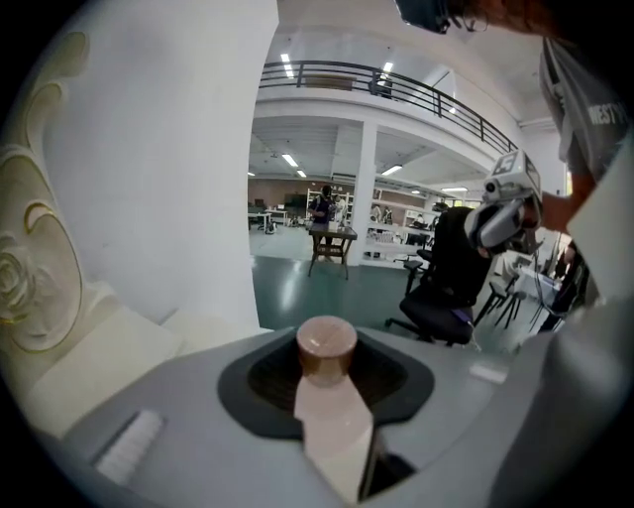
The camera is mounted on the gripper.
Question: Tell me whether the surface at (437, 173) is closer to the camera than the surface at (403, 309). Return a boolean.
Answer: False

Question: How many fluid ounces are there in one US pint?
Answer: 16 fluid ounces.

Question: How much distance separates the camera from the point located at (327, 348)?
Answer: Approximately 0.08 m

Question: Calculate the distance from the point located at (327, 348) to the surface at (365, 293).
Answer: Approximately 1.81 m

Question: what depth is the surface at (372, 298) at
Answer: Approximately 1.66 m

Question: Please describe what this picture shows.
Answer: A wide-angle view shows a large, bright indoor workspace with a green floor, a railed upper level, a black office chair, tables and shelves, with a person close by at the right and ornate white moulding at the left.

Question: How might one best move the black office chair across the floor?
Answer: Roll it gently by its backrest.

